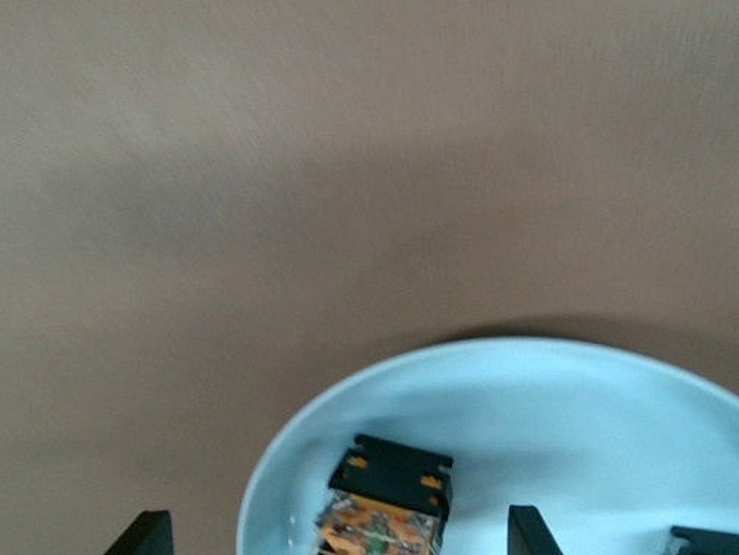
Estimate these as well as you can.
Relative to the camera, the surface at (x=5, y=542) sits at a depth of 0.242 m.
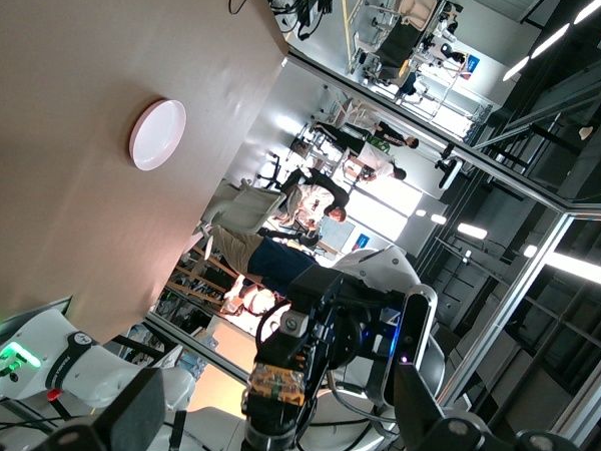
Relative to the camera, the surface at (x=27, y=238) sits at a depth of 0.734 m.
